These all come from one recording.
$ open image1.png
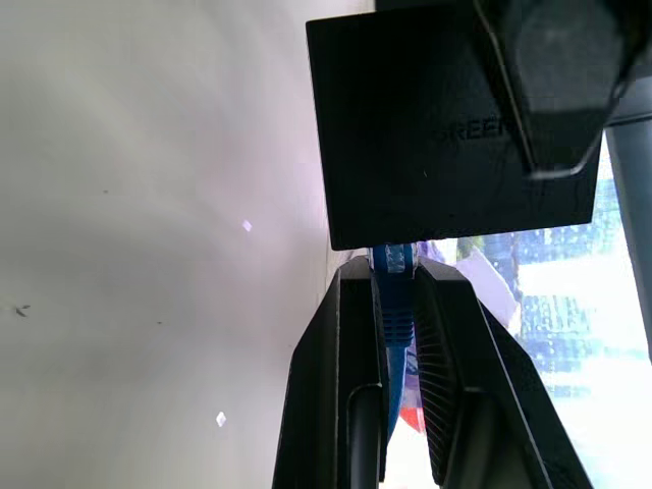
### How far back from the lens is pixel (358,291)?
0.075 metres

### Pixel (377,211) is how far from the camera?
0.077 metres

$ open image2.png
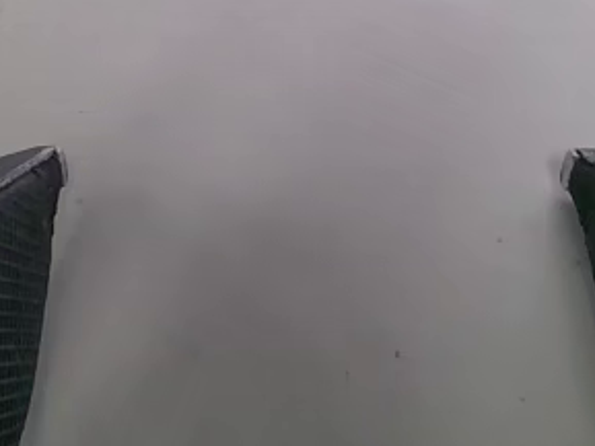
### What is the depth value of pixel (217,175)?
0.109 metres

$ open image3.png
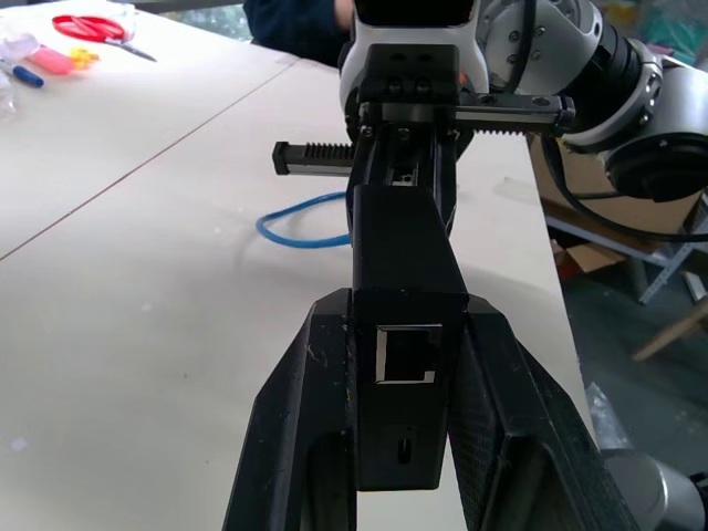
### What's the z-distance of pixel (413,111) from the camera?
0.149 metres

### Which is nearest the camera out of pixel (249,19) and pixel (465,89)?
pixel (465,89)

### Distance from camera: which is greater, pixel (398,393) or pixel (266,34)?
pixel (266,34)

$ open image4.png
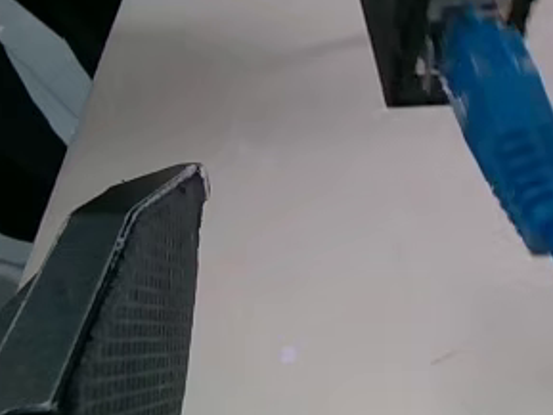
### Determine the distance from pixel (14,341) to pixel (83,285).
0.007 metres

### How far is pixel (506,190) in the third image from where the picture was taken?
0.456 metres

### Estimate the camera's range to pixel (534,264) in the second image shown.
0.105 metres

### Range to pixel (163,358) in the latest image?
0.083 metres

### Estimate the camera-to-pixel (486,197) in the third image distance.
0.431 metres

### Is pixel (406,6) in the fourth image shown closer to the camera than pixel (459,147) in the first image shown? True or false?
false

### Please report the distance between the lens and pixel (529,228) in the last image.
0.089 metres

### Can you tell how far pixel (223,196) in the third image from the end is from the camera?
0.108 metres

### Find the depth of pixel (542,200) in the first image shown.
0.073 metres

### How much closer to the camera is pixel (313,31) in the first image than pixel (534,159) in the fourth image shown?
0.021 metres

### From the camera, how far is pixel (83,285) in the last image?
0.070 metres

